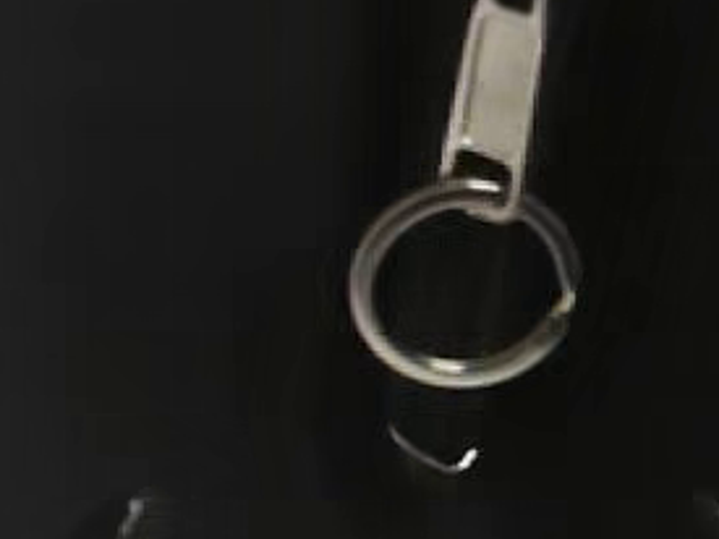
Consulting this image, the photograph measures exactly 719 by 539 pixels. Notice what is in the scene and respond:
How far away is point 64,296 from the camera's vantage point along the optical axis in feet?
0.45

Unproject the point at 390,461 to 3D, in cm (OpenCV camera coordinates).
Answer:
(0.4, 2.2, 14.6)

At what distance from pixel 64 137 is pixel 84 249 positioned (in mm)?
13

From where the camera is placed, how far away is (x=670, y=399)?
5.26 inches

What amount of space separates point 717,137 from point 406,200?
0.103 ft

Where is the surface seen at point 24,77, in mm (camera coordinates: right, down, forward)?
(-31, -18, 122)

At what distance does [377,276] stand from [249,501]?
3.2 cm

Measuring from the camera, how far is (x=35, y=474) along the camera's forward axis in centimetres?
15.0

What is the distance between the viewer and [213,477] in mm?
147

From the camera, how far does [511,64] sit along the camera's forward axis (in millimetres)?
124

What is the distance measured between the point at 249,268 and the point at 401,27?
30 millimetres

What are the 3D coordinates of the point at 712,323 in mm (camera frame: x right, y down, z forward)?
(35, 5, 128)

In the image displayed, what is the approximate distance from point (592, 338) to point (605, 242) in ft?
0.04

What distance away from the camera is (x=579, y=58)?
12.4 cm

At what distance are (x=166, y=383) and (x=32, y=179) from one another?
2.7 centimetres

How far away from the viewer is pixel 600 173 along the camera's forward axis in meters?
0.13

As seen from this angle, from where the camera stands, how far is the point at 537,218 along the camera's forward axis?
132 millimetres

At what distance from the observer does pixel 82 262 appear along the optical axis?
13.4cm
